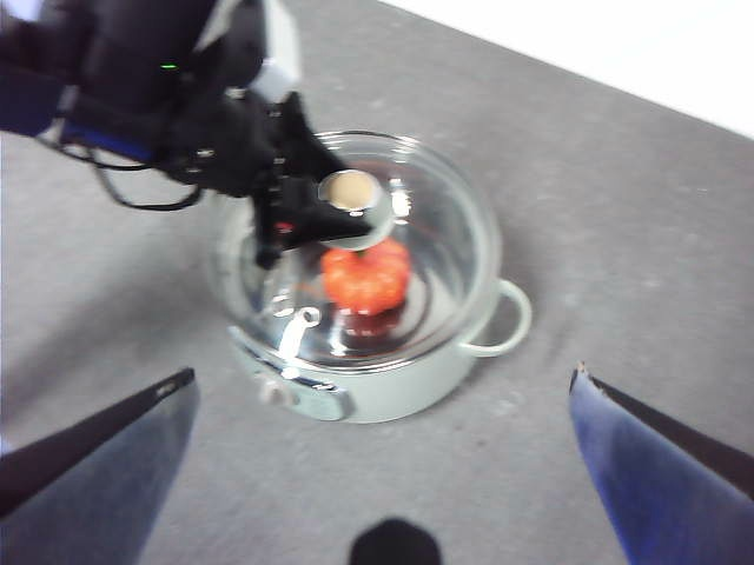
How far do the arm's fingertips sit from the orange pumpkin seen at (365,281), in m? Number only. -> 0.324
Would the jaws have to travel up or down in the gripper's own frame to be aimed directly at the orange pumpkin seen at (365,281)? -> down
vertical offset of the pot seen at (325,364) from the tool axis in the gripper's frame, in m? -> down 0.124
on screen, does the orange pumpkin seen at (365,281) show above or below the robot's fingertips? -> above
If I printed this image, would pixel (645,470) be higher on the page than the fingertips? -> no
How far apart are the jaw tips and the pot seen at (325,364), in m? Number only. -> 0.258
